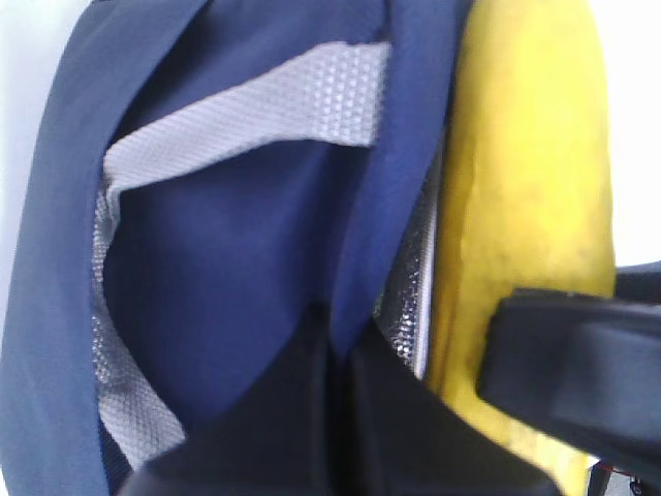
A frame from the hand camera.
<question>Point x=300, y=386 — depth in inches? Just the number.</question>
<answer>3.2</answer>
<question>Point x=413, y=470 — depth in inches? Just the number.</question>
<answer>2.2</answer>
<question>Point x=246, y=450 — depth in inches? Just the number.</question>
<answer>2.4</answer>
<question>Point x=19, y=17 — depth in inches? Just the number.</question>
<answer>10.5</answer>
<question>Point x=337, y=341 — depth in inches? Just the number.</question>
<answer>3.9</answer>
<question>Point x=29, y=129 — depth in inches? Just the number.</question>
<answer>10.8</answer>
<question>depth from camera for point x=16, y=167
Give it in inches. Just the number.</question>
<answer>10.8</answer>
<question>For the log: distance between point x=337, y=341 and point x=16, y=167 in inches? Just the number.</question>
<answer>9.8</answer>
